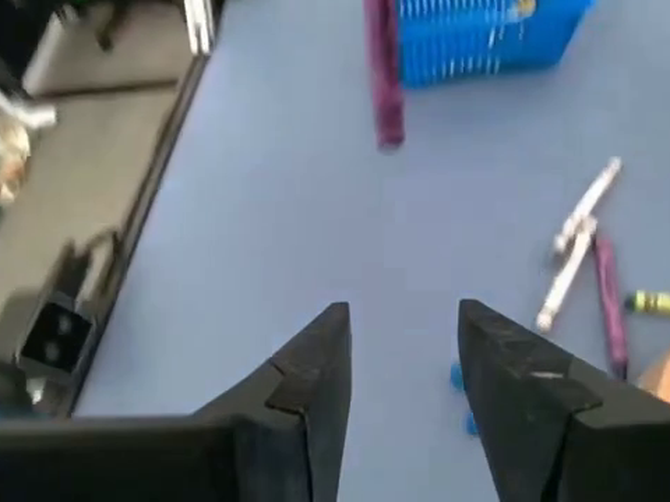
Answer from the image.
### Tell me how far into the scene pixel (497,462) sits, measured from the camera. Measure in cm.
approximately 8 cm

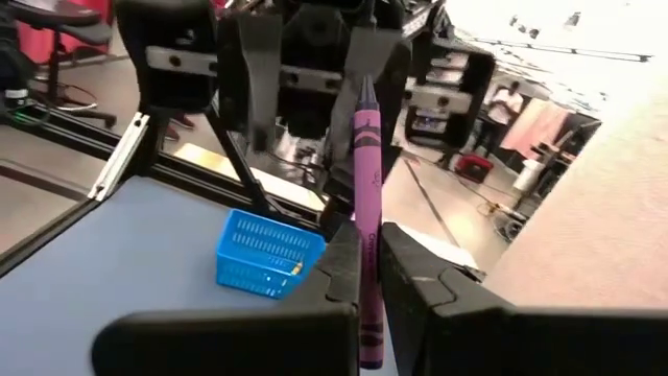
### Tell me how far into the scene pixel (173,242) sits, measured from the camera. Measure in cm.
approximately 49 cm

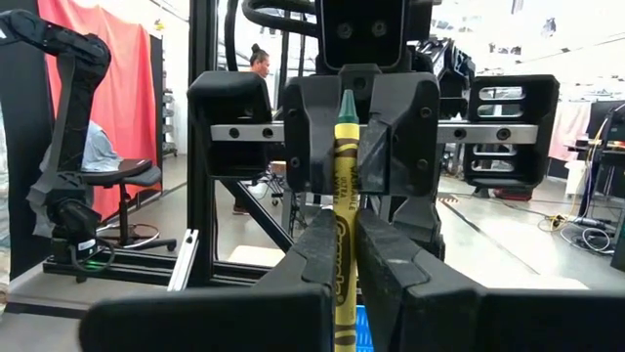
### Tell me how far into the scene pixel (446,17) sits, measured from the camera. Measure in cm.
approximately 439 cm

